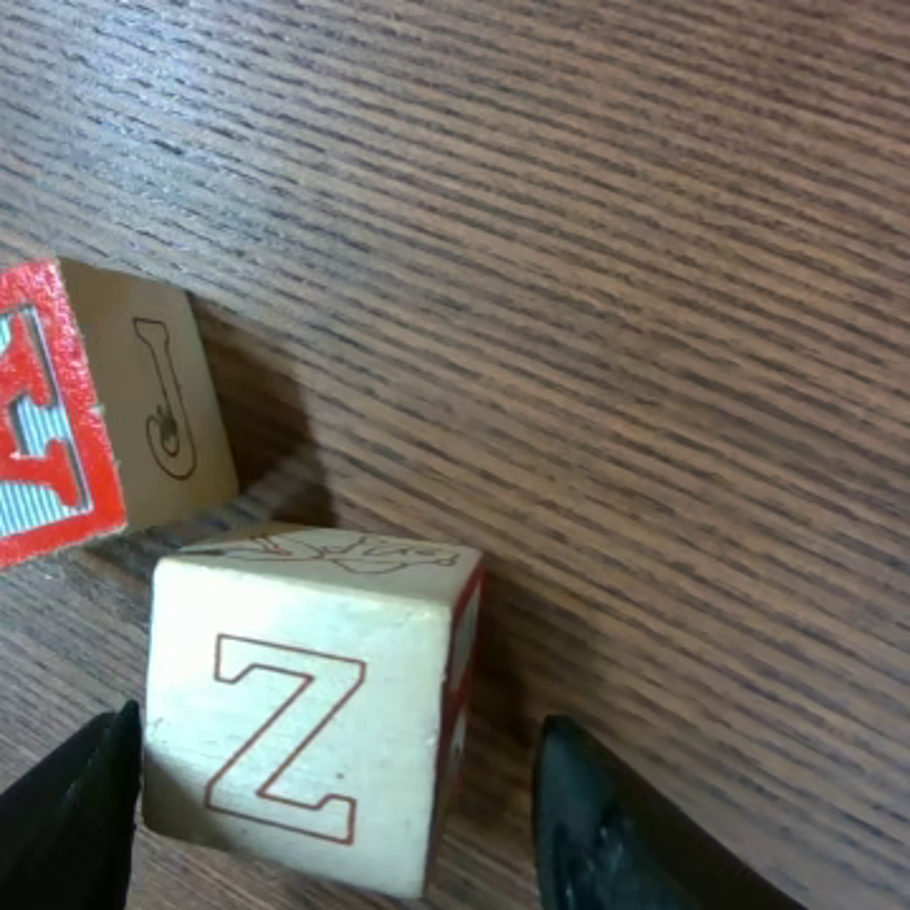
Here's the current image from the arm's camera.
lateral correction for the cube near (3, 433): Left.
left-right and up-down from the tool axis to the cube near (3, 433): 34 millimeters to the left, then 38 millimeters up.
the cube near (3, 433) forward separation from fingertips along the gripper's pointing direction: 6 millimeters.
